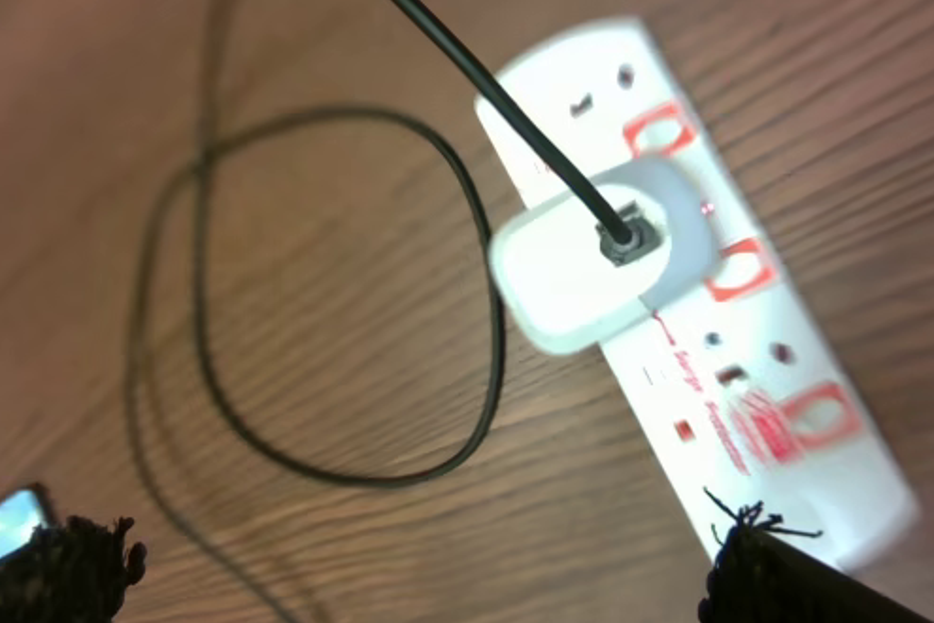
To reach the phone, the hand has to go left.
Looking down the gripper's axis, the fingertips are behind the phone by 0.251 meters.
